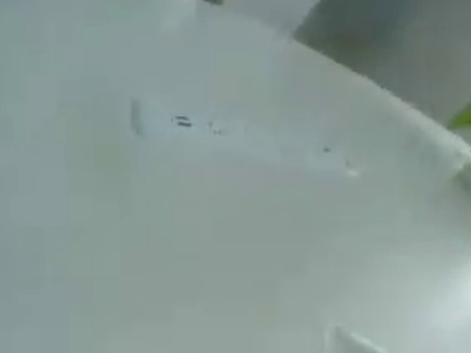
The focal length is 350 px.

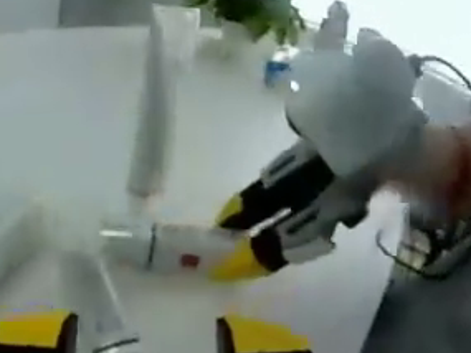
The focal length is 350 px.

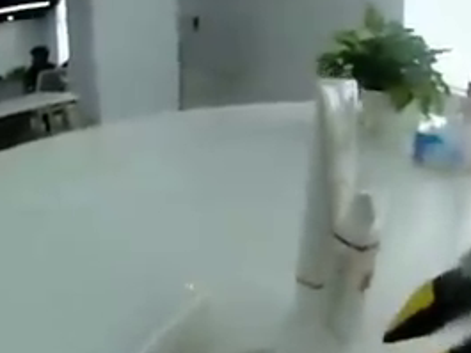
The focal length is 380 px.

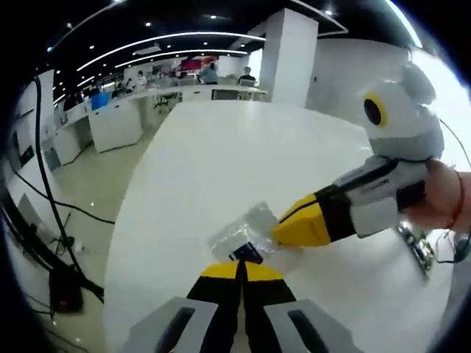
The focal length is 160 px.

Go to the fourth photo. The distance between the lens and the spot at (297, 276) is 0.119 meters.
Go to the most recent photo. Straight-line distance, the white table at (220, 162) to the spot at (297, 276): 0.200 meters.
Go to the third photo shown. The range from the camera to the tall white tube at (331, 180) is 0.247 meters.
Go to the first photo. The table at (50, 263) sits 0.162 meters from the camera.
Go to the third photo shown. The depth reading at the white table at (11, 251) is 0.393 meters.
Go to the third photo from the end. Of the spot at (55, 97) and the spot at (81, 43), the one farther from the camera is the spot at (81, 43).
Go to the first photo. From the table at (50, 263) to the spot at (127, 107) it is 0.170 meters.
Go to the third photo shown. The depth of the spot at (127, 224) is 0.454 meters.
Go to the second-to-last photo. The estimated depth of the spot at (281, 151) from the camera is 0.784 meters.
